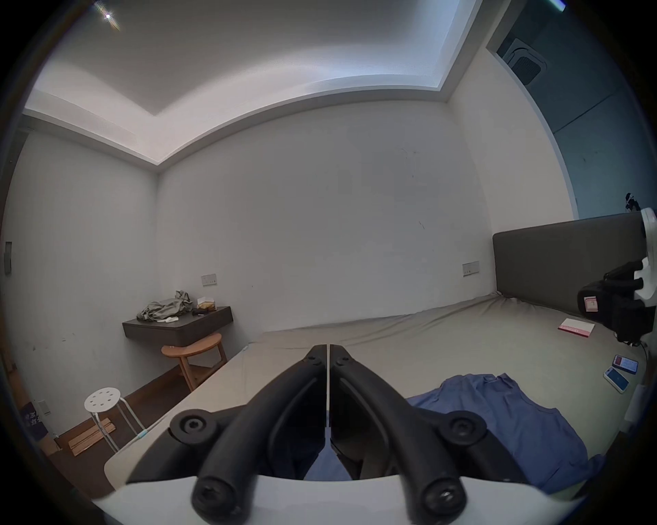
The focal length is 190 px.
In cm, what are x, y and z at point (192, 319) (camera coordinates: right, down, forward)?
(-96.5, 39.4, 111.9)

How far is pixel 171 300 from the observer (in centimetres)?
136.6

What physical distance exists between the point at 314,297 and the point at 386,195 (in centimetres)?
93.8

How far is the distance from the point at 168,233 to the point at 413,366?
7.685ft

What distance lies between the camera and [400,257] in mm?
1360

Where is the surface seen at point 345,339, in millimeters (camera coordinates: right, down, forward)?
(99, 465, 1125)

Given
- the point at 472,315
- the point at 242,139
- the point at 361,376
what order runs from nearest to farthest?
the point at 361,376 → the point at 472,315 → the point at 242,139

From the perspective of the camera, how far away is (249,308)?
1492mm

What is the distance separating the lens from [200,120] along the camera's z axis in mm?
1417

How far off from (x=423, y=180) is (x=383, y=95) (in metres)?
0.902

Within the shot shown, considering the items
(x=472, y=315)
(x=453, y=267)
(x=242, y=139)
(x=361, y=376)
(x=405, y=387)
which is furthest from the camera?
(x=242, y=139)

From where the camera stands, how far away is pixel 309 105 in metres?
1.346

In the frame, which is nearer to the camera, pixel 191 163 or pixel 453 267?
pixel 453 267

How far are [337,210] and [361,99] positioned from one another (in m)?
1.106

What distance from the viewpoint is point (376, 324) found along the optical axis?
1.277m

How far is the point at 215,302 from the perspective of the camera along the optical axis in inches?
60.16

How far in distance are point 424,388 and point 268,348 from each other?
95.3 cm

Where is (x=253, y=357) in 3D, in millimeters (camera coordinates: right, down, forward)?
(-455, 563, 1025)

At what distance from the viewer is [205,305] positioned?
1320 millimetres

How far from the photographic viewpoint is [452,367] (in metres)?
0.602

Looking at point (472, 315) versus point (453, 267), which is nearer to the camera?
point (472, 315)

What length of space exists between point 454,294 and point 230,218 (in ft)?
6.351

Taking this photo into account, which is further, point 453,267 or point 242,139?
point 242,139
